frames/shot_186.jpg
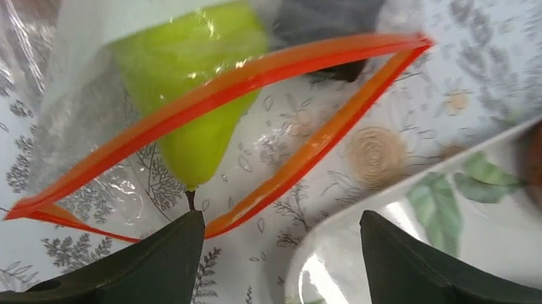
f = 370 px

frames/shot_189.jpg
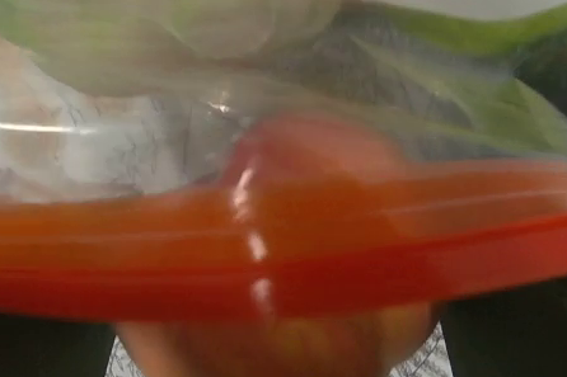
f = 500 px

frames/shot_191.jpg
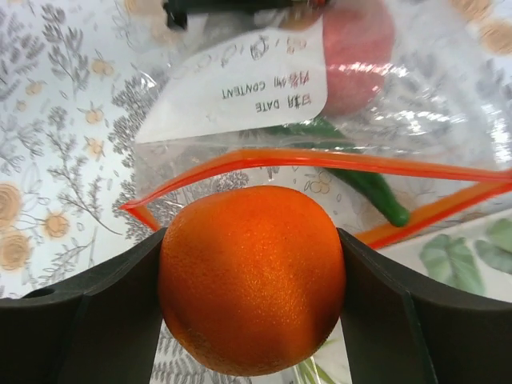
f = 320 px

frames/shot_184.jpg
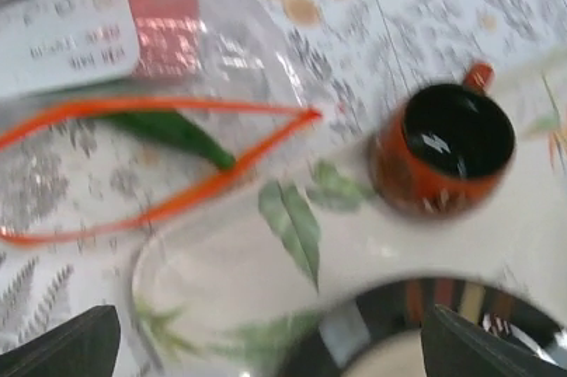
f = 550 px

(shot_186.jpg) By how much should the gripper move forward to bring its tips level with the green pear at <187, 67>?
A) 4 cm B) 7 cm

A) 4 cm

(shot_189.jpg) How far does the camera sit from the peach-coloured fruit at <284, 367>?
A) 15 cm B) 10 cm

B) 10 cm

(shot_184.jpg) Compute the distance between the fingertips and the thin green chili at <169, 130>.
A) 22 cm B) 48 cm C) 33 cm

A) 22 cm

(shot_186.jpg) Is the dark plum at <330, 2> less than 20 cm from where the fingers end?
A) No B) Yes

B) Yes

